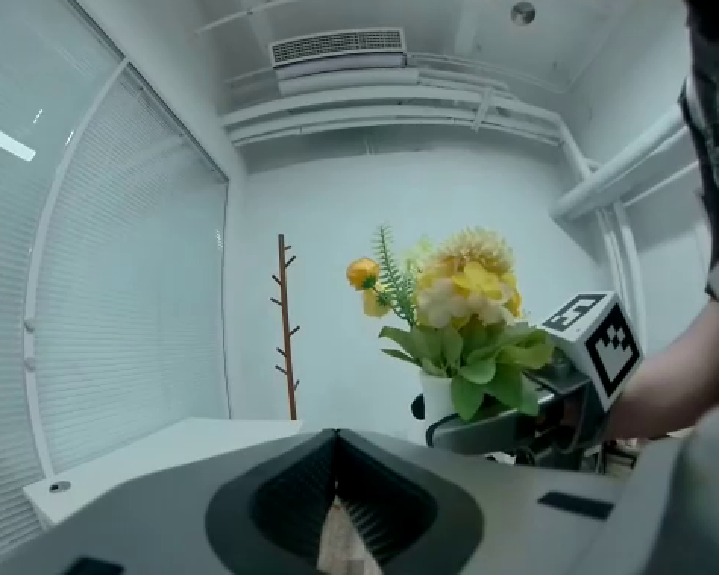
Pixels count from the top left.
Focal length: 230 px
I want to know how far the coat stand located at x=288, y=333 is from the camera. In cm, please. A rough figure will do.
That's 117 centimetres.
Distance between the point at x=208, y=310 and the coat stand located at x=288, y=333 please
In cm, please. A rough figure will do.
Just about 53 centimetres.
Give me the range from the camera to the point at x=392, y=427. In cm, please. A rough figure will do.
140 centimetres, roughly.
